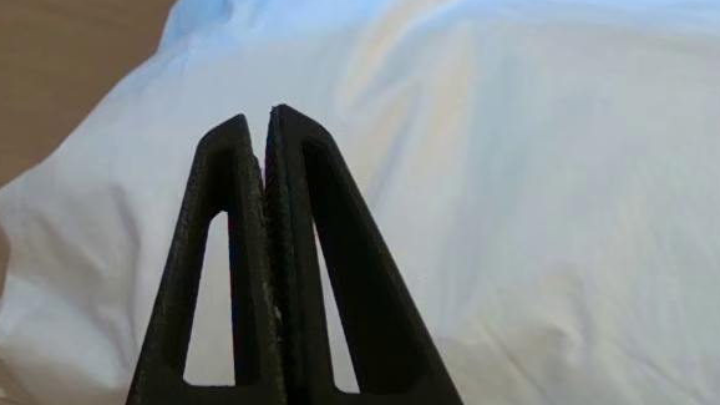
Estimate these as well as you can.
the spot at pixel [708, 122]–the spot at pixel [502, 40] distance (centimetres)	12.5
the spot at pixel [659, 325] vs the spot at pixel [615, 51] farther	spot at pixel [615, 51]
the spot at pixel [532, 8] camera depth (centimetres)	57.7
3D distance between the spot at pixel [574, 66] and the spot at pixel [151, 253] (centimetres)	28.4
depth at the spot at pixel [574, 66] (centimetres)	53.5
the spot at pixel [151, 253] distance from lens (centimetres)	47.9
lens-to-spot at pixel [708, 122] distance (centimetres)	51.6
